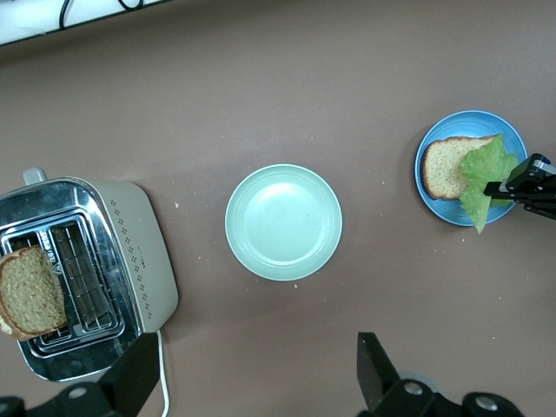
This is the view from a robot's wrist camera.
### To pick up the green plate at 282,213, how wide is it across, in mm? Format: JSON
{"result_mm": 199}

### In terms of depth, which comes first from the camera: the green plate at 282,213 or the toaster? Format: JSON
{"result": "toaster"}

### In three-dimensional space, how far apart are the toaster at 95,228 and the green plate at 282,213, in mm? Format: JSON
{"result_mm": 292}

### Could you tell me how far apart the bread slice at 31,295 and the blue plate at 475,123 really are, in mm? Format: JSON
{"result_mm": 714}

